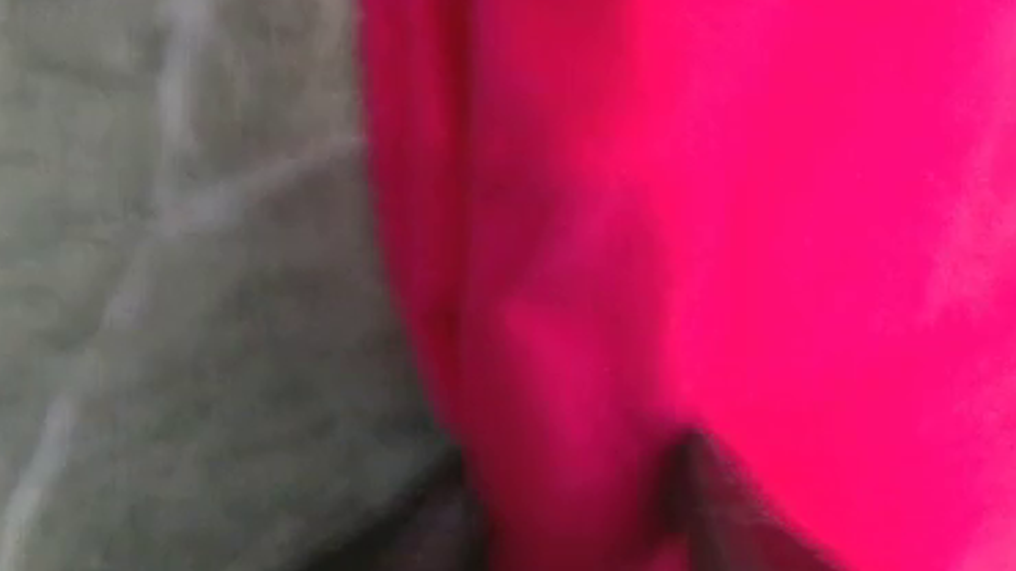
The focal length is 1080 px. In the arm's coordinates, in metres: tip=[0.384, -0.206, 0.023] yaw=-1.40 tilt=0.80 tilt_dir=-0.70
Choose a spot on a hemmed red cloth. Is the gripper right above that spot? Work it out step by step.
Hemmed red cloth: pixel (915, 64)
Spot straight below the gripper: (590, 447)
Gap right in the image ≈ 0.057 m
Gap up in the image ≈ 0.048 m
Image right, in the arm's axes = (cos(yaw), sin(yaw)) = (cos(-1.40), sin(-1.40)) = (0.170, -0.985)
Image up, in the arm's axes = (-sin(yaw), cos(yaw)) = (0.985, 0.170)
Move = gap right · image right + gap up · image up = 0.057 · (0.170, -0.985) + 0.048 · (0.985, 0.170) = (0.057, -0.048) m
New position = tip + move = (0.384, -0.206) + (0.057, -0.048) = (0.441, -0.254) m
Length of the move = √(0.057² + (-0.048)²) = 0.075 m
Lined up (within 0.02 m)? 0.075 ≥ 0.02, so no
